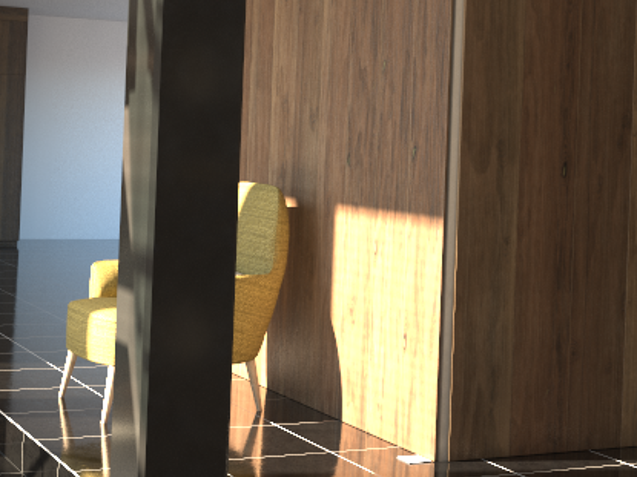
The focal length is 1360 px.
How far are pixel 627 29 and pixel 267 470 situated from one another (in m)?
2.49

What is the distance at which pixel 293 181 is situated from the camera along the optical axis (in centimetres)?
701

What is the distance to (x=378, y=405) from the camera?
20.4 feet

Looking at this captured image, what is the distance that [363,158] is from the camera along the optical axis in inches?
250

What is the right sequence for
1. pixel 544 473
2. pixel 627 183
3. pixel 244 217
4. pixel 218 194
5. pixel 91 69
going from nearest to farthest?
pixel 218 194
pixel 544 473
pixel 627 183
pixel 244 217
pixel 91 69

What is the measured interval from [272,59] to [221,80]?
4770 millimetres

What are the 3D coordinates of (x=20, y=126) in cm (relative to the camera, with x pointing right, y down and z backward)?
(-337, -127, -1533)

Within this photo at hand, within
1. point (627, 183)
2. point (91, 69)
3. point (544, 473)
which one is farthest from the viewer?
point (91, 69)

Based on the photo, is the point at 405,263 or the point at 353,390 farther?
the point at 353,390

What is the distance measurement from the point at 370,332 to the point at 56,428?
147 centimetres

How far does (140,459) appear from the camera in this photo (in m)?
2.53

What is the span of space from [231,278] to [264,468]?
3.11m

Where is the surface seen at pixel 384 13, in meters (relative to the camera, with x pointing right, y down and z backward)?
(0.30, -1.03, -6.16)

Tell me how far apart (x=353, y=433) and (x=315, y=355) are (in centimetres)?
61

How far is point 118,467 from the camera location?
263 centimetres

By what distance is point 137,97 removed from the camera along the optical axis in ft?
8.40

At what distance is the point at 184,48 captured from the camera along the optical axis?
2494mm

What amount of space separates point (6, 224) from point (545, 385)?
10.4 meters

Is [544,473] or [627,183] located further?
[627,183]

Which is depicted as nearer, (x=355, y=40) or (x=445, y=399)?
(x=445, y=399)

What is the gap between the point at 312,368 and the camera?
682 cm

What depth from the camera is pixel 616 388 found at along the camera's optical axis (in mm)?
6175

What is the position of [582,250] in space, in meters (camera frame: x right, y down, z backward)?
(1.16, 0.05, -6.03)
